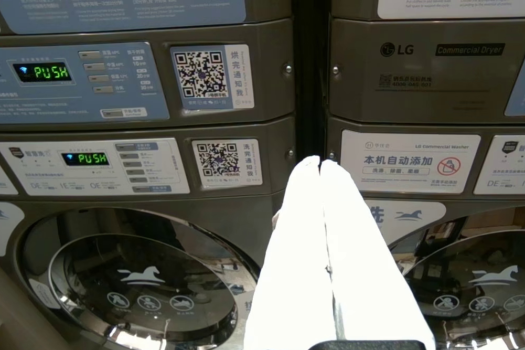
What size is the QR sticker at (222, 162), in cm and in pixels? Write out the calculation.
True size ≈ 10.0 cm
Opposite edges: (197, 164), (260, 161)
Apparent size = √((260 - 197)² + (164 - 161)²) = 63 px
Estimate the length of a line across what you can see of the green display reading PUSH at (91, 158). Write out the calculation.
True size ≈ 7.3 cm
Opposite edges: (63, 159), (107, 158)
Apparent size = √((107 - 63)² + (159 - 158)²) = 44 px
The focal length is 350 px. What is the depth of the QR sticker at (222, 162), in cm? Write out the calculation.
Depth = focal length · true size / apparent size = 350 · 10.0 / 63 = 55.6 cm
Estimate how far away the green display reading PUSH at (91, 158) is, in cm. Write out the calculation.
Depth = focal length · true size / apparent size = 350 · 7.3 / 44 = 58.1 cm
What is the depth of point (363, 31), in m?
0.417
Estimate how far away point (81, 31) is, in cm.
42.6
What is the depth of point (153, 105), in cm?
48.5
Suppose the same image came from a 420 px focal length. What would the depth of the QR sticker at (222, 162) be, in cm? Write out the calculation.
Depth = focal length · true size / apparent size = 420 · 10.0 / 63 = 66.7 cm
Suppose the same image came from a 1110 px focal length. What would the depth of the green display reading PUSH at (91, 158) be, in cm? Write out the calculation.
Depth = focal length · true size / apparent size = 1110 · 7.3 / 44 = 184.2 cm
